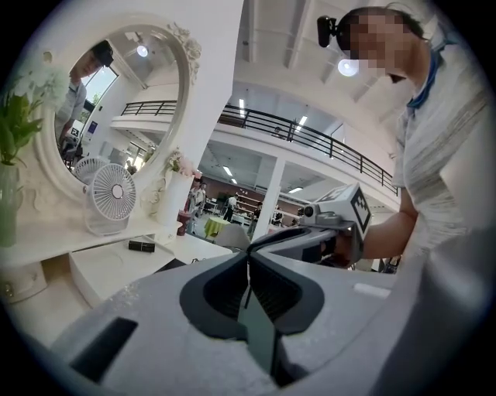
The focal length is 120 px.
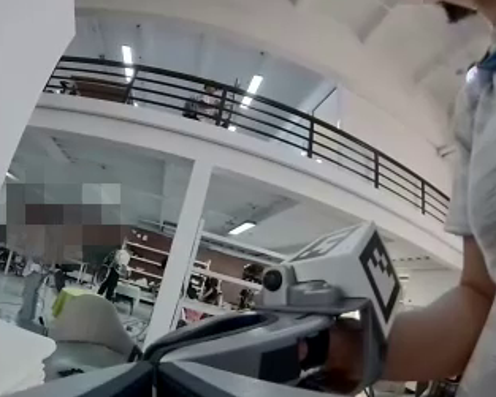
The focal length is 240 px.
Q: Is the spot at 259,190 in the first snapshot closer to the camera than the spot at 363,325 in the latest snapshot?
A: no
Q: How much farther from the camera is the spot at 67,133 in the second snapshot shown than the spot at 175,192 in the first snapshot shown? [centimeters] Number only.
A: 202
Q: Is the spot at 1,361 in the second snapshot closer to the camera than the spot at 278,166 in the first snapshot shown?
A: yes
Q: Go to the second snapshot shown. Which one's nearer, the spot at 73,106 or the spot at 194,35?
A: spot at 73,106
